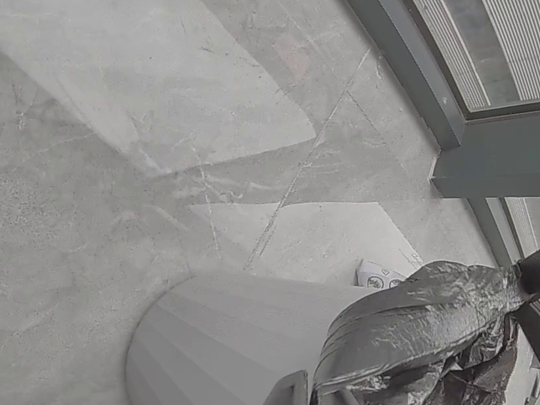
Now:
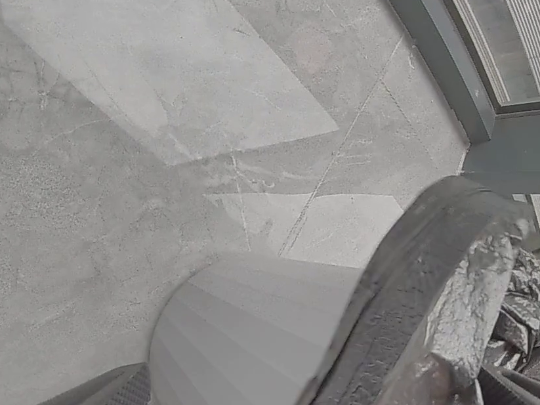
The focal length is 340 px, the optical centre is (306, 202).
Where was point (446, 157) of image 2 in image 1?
[416, 164]
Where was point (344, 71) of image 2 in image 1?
[311, 84]
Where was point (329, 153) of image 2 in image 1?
[296, 164]
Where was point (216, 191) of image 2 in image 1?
[186, 203]
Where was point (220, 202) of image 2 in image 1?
[190, 213]
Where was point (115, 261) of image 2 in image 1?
[90, 270]
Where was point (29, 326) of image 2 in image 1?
[11, 333]
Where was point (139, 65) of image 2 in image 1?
[110, 85]
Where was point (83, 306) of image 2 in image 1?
[62, 314]
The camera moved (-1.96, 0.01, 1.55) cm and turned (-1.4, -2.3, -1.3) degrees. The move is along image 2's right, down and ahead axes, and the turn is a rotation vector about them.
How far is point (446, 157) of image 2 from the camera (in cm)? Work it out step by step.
Same point in image 1: (416, 164)
Lens distortion: too large to triangulate
Estimated depth ≈ 56.7 cm
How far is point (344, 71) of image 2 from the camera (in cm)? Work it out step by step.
Same point in image 1: (311, 84)
Lens distortion: too large to triangulate
Estimated depth ≈ 39.2 cm
